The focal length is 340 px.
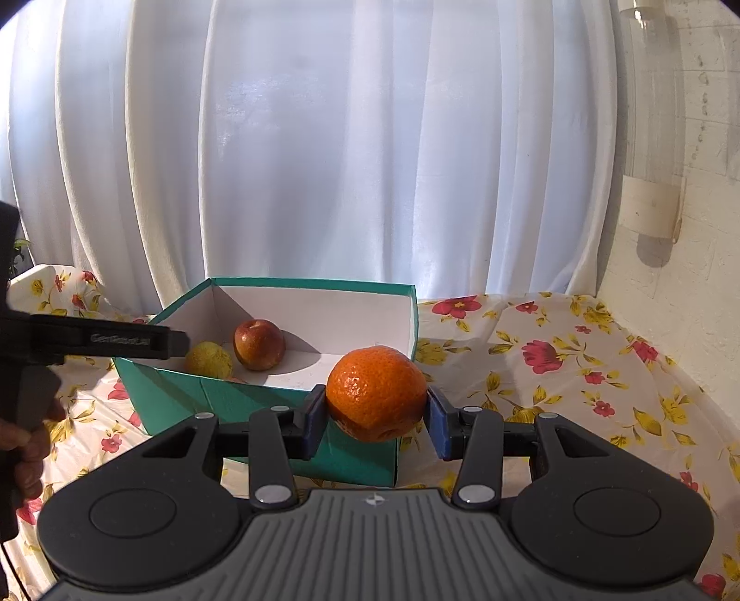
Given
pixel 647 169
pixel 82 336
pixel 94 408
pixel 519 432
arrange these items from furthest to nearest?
1. pixel 647 169
2. pixel 94 408
3. pixel 82 336
4. pixel 519 432

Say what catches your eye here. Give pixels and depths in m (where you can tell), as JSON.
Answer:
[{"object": "box", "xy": [257, 403]}, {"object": "round orange", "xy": [376, 393], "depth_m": 0.119}]

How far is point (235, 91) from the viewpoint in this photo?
15.96 inches

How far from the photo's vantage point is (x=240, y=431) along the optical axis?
87 mm

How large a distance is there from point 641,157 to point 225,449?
65.1 cm

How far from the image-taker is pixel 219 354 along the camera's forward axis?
0.384 metres

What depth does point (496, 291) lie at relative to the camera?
60.8 cm

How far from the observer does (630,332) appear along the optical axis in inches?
19.56

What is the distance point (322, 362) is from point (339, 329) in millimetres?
50

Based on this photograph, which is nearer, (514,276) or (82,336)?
(82,336)

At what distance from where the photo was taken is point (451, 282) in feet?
1.946

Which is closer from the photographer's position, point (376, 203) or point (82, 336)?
point (82, 336)

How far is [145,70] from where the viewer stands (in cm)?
34.8

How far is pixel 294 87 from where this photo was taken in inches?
16.72

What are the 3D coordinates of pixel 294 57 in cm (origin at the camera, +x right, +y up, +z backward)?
(-11.7, 37.6, -40.0)

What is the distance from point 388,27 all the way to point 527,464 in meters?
0.593

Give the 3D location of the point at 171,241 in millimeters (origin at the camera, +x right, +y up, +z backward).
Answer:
(-343, 119, -505)

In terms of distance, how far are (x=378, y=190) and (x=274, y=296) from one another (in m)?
0.229
